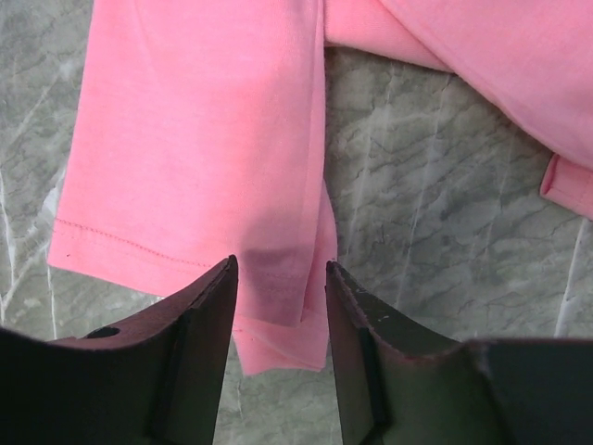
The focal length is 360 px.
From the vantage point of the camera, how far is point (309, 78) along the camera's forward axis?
0.447ft

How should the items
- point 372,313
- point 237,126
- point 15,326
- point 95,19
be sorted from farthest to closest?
point 15,326
point 95,19
point 237,126
point 372,313

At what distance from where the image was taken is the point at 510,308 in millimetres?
175

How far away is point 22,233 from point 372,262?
17.9 centimetres

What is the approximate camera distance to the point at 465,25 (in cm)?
13.9

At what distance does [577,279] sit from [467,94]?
0.337 ft

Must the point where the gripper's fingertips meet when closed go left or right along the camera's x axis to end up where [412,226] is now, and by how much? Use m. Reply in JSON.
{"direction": "right", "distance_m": 0.061}

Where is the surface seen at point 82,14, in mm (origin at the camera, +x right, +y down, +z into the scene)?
(-97, -96, 164)

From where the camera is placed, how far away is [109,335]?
0.239 feet

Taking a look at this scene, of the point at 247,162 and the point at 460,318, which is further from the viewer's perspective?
the point at 460,318

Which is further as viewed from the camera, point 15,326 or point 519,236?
point 15,326

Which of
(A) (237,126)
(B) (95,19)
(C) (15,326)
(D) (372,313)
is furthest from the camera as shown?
(C) (15,326)

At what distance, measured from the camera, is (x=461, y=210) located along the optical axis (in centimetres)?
16.8

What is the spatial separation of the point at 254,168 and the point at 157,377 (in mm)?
93

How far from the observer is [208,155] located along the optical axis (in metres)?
0.15

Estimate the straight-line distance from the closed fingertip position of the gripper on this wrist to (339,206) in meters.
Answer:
0.04

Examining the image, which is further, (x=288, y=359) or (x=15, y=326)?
(x=15, y=326)

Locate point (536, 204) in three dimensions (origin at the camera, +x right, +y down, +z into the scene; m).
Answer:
(0.111, -0.009, 0.165)

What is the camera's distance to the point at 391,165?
16.7cm

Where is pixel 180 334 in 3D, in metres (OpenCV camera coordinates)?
(-0.025, 0.024, 0.079)

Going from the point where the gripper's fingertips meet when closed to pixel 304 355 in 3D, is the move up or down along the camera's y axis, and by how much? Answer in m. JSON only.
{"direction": "down", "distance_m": 0.044}

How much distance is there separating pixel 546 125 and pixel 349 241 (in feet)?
0.31

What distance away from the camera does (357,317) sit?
0.287 feet

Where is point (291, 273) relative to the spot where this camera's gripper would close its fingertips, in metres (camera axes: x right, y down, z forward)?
(0.004, 0.003, 0.008)

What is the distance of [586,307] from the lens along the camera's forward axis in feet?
0.57

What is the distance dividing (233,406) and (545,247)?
0.580ft
